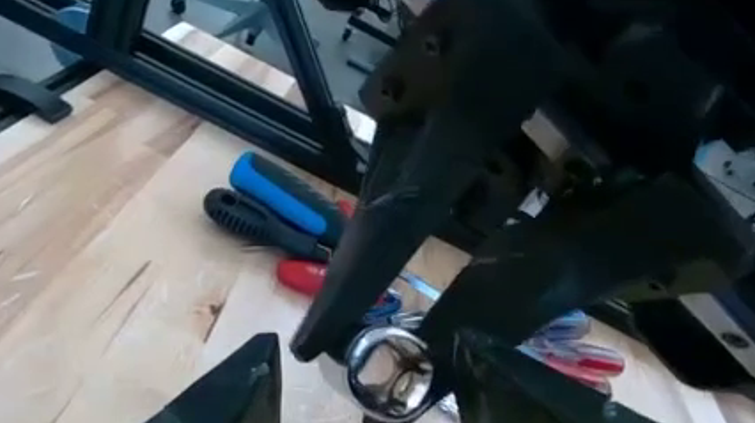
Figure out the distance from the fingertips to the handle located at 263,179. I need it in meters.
0.309

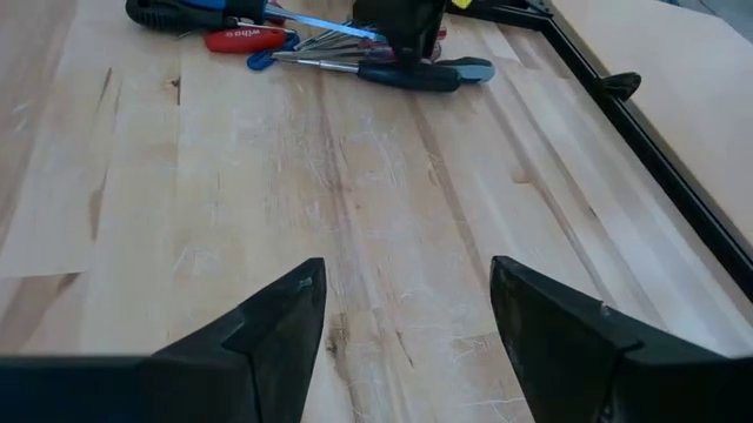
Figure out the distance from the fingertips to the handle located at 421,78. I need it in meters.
0.340

